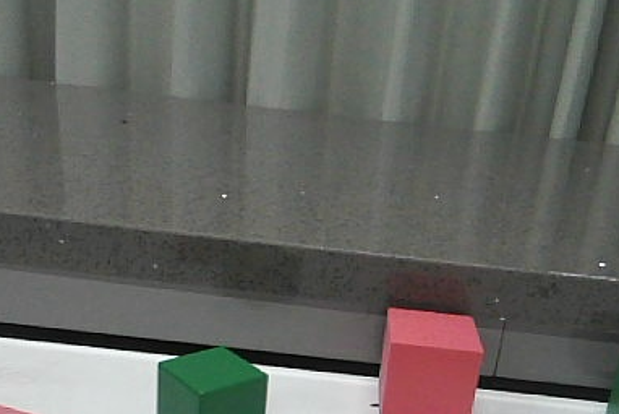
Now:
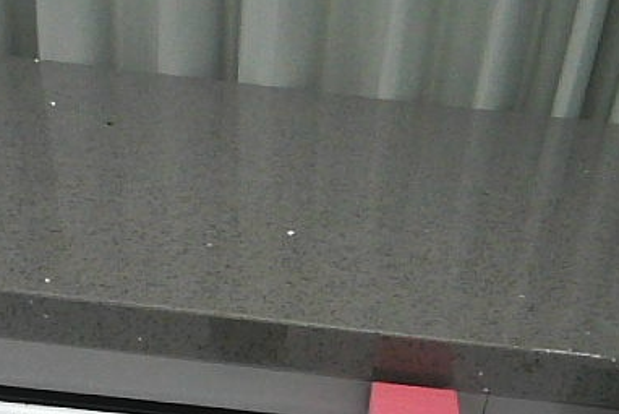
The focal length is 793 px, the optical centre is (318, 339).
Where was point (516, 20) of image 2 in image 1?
[513, 46]
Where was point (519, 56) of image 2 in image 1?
[517, 81]
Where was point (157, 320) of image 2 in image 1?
[174, 245]
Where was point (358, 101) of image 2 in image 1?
[363, 121]
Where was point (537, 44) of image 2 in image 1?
[533, 71]
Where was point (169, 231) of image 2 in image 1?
[184, 186]
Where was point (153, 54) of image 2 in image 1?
[165, 79]
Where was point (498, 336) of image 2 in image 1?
[514, 263]
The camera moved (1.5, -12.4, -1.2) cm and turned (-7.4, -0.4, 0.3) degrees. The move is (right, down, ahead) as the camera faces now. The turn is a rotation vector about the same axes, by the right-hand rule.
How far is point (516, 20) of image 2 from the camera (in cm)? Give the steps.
Match in image 1: (513, 46)
Lens distortion: small
With the camera's turn undone = (513, 46) rotated by (7.4, 0.4, -0.3) degrees = (529, -79)
Shift in y = -79 - 20 = -99 px
Pixels from centre = -79 - 339 = -418 px
Depth = (focal length * move down - pixels from centre * move ahead) / shift = (793 * (-12.4) - (-418) * (-1.2)) / (-99) = (-9833.2 - 501.6) / (-99) = -10334.8 / (-99) = 104.4 cm
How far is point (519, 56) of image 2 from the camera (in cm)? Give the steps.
Match in image 1: (517, 81)
Lens distortion: small
With the camera's turn undone = (517, 81) rotated by (7.4, 0.4, -0.3) degrees = (532, -40)
Shift in y = -40 - 56 = -96 px
Pixels from centre = -40 - 339 = -379 px
Depth = (focal length * move down - pixels from centre * move ahead) / shift = (793 * (-12.4) - (-379) * (-1.2)) / (-96) = (-9833.2 - 454.8) / (-96) = -10288 / (-96) = 107.2 cm
